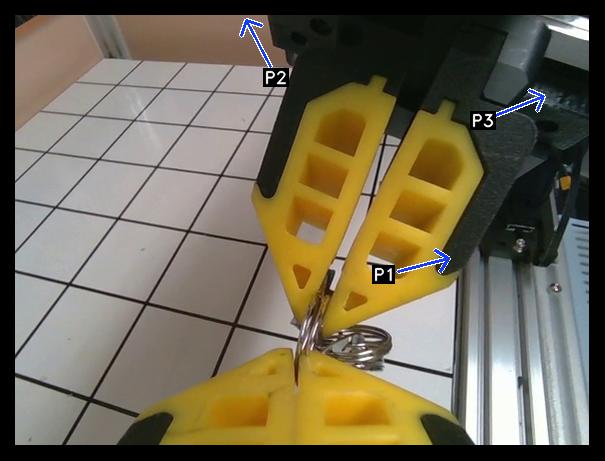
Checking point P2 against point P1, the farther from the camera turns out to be point P2.
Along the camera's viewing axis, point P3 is 11.0 cm out.
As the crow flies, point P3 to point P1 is 5.5 cm.
